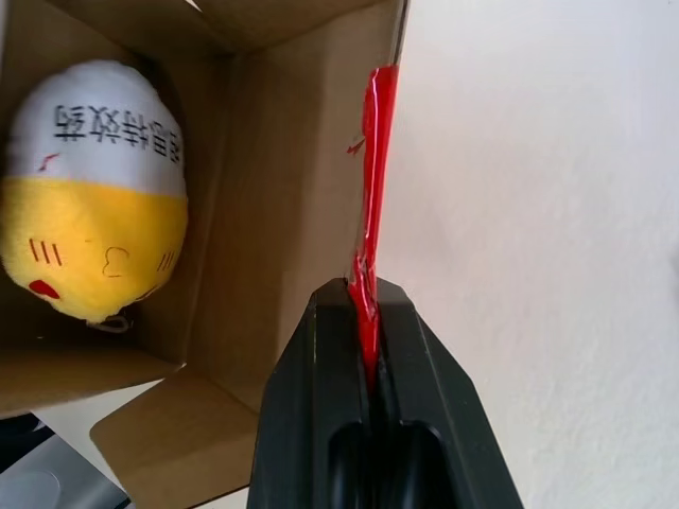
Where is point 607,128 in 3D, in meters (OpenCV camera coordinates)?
(0.108, -0.049, 0.161)

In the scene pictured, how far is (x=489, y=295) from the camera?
0.548ft

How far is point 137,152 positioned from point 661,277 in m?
0.196

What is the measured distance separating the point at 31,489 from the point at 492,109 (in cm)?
44.8

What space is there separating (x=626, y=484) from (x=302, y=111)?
0.583 ft

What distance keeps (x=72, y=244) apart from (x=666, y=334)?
8.26 inches

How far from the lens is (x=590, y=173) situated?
0.161 m

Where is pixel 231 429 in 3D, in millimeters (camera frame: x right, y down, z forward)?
(-33, 59, 140)

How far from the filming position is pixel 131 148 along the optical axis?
150 mm

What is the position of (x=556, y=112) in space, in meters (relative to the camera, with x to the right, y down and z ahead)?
(0.091, -0.057, 0.168)

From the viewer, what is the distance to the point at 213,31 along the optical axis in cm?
16.7

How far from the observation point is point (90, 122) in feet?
0.473

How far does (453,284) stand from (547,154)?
65mm

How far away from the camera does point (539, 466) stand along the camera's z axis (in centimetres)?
15.4

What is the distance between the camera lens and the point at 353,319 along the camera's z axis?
2.75 inches

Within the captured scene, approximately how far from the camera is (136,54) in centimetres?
17.7

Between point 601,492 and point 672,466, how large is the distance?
2.5 cm

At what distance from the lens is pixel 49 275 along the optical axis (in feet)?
0.463
